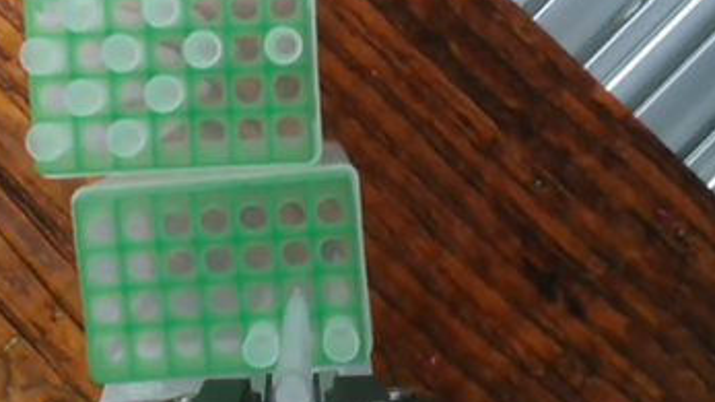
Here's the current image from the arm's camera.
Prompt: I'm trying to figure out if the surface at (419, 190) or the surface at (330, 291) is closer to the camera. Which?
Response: surface at (330, 291)

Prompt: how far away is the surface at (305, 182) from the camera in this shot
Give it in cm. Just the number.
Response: 39.8

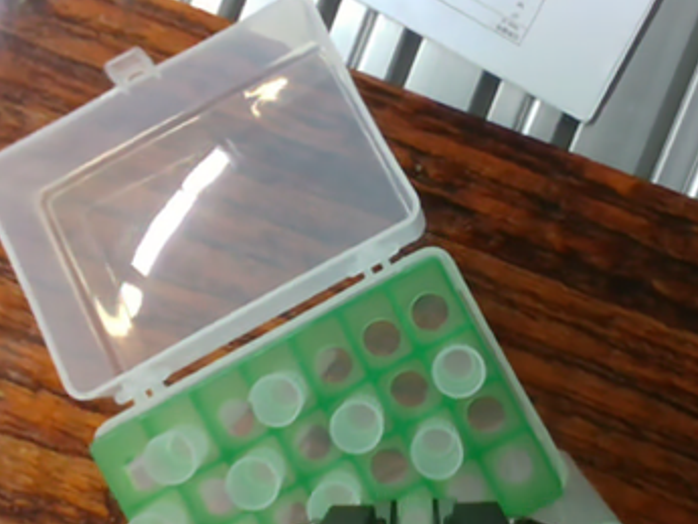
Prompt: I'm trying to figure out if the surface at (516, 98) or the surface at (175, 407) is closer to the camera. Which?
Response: surface at (175, 407)

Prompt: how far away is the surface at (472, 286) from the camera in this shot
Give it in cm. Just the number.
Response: 40.6

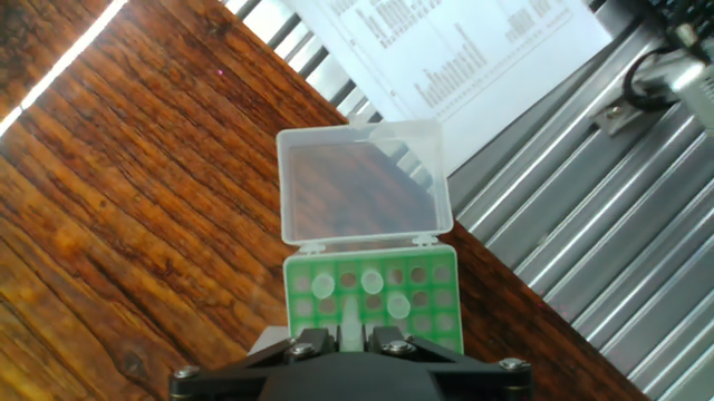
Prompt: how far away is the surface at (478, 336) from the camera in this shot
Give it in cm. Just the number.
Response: 49.9

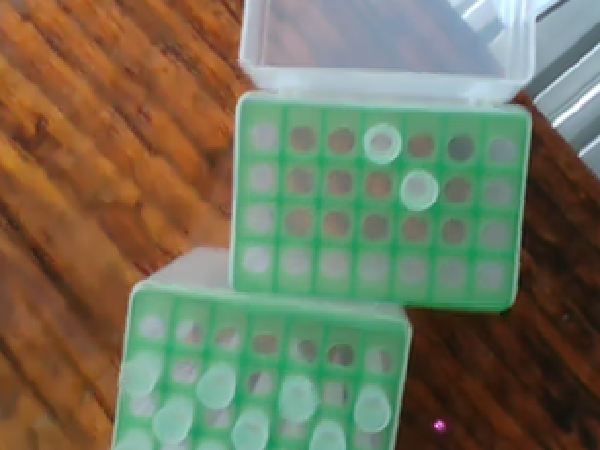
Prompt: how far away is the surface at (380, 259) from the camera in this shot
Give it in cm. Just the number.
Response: 37.9

